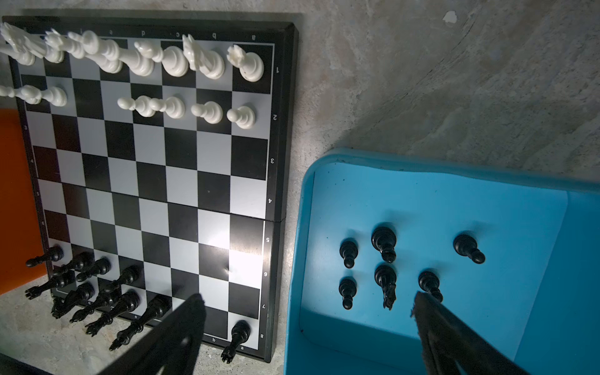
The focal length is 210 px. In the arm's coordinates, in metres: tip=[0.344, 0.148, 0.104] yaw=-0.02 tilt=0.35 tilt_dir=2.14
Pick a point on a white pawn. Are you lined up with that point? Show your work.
White pawn: pixel (209, 111)
Going straight down, the gripper lands at: (327, 226)
Gap right in the image ≈ -0.090 m
Gap up in the image ≈ 0.089 m
Image right, in the arm's axes = (cos(yaw), sin(yaw)) = (cos(-0.02), sin(-0.02)) = (1.000, -0.020)
Image up, in the arm's axes = (-sin(yaw), cos(yaw)) = (0.020, 1.000)
Move = gap right * image right + gap up * image up = -0.090 * (1.000, -0.020) + 0.089 * (0.020, 1.000) = (-0.088, 0.091) m
Goal = tip + move = (0.344, 0.148) + (-0.088, 0.091) = (0.256, 0.239) m
Distance to move = sqrt((-0.088)^2 + 0.091^2) = 0.127 m
Lined up (within 0.02 m)? 0.127 >= 0.02, so no
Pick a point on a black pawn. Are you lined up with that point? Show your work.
Black pawn: pixel (465, 244)
Going straight down, the gripper lands at: (327, 226)
Gap right in the image ≈ 0.105 m
Gap up in the image ≈ -0.004 m
Image right, in the arm's axes = (cos(yaw), sin(yaw)) = (cos(-0.02), sin(-0.02)) = (1.000, -0.020)
Image up, in the arm's axes = (-sin(yaw), cos(yaw)) = (0.020, 1.000)
Move = gap right * image right + gap up * image up = 0.105 * (1.000, -0.020) + (-0.004) * (0.020, 1.000) = (0.105, -0.006) m
Goal = tip + move = (0.344, 0.148) + (0.105, -0.006) = (0.449, 0.142) m
Distance to move = sqrt(0.105^2 + (-0.006)^2) = 0.105 m
Lined up (within 0.02 m)? 0.105 >= 0.02, so no
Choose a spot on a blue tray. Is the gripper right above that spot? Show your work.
Blue tray: pixel (526, 298)
Going straight down, the gripper lands at: (327, 226)
Gap right in the image ≈ 0.157 m
Gap up in the image ≈ -0.046 m
Image right, in the arm's axes = (cos(yaw), sin(yaw)) = (cos(-0.02), sin(-0.02)) = (1.000, -0.020)
Image up, in the arm's axes = (-sin(yaw), cos(yaw)) = (0.020, 1.000)
Move = gap right * image right + gap up * image up = 0.157 * (1.000, -0.020) + (-0.046) * (0.020, 1.000) = (0.156, -0.049) m
Goal = tip + move = (0.344, 0.148) + (0.156, -0.049) = (0.500, 0.099) m
Distance to move = sqrt(0.156^2 + (-0.049)^2) = 0.164 m
Lined up (within 0.02 m)? 0.164 >= 0.02, so no
